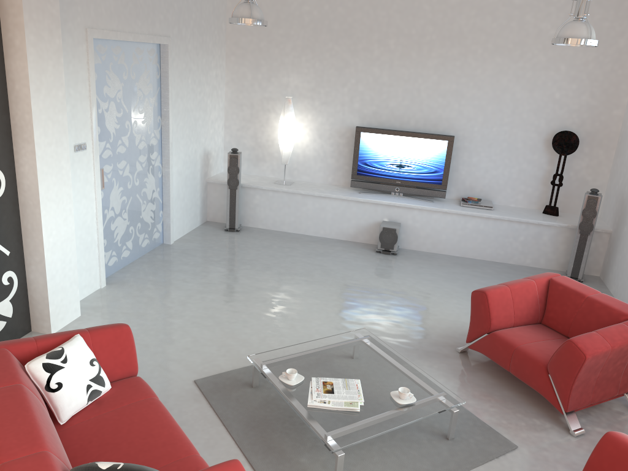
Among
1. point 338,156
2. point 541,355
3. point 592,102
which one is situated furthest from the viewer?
point 338,156

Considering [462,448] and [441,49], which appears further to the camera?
[441,49]

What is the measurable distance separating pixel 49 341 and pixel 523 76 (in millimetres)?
6448

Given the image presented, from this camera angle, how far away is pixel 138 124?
242 inches

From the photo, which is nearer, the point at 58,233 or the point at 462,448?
the point at 462,448

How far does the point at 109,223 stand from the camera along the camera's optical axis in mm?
5853

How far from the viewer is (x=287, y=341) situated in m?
4.91

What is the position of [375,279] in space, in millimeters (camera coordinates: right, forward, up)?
(730, 6437, -526)

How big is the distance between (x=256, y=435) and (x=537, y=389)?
6.99ft

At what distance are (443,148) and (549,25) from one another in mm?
1992

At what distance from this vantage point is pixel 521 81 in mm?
7199

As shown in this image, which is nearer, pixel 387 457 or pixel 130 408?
pixel 130 408

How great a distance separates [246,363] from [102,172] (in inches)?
103

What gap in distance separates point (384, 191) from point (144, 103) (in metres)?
3.58

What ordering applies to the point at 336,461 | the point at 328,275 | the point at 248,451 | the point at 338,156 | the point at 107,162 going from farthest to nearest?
the point at 338,156, the point at 328,275, the point at 107,162, the point at 248,451, the point at 336,461

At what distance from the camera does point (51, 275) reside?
460 cm

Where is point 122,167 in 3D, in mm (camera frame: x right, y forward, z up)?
(-2094, 5942, 747)

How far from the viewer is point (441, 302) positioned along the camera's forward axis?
19.6 feet

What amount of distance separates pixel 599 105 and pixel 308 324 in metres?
4.90

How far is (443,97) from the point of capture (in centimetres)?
748

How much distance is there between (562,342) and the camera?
175 inches

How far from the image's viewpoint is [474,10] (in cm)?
708

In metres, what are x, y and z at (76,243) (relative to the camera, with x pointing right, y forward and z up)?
(-2.27, 5.20, -0.07)
